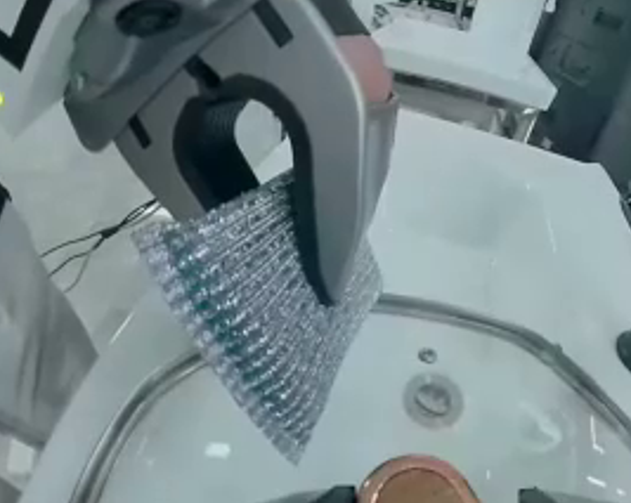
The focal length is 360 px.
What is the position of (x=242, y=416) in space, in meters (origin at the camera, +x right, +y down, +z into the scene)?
(-0.042, 0.084, 0.178)

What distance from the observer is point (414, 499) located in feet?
0.305

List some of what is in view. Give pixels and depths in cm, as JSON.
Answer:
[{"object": "sink drain", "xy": [433, 397], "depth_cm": 17.5}]

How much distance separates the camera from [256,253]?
0.402ft

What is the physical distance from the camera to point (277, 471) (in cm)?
15.6

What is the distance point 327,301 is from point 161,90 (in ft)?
0.332

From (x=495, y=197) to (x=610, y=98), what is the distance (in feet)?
3.199

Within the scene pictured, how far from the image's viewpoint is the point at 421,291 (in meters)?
0.236

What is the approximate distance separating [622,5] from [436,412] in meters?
1.318

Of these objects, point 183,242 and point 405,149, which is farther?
point 405,149

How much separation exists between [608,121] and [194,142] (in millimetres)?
1235

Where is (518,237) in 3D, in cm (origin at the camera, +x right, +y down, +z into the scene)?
(17.7, -1.8, 28.1)

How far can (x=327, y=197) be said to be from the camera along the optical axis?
0.126m

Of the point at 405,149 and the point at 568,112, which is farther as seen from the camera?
the point at 568,112

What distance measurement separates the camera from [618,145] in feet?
2.889

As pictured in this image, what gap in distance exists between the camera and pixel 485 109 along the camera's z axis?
2.629 feet

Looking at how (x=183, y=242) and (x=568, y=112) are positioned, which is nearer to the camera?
(x=183, y=242)

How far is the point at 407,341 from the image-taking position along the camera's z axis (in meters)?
0.204
